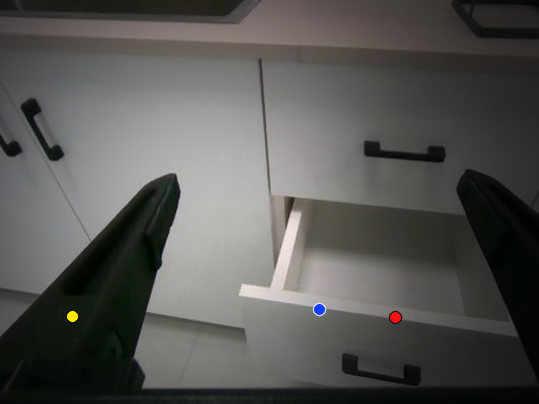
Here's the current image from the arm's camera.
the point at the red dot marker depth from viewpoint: 16.2 in
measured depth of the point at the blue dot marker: 16.9 in
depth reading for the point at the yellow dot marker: 3.0 in
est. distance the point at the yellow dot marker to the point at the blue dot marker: 14.9 in
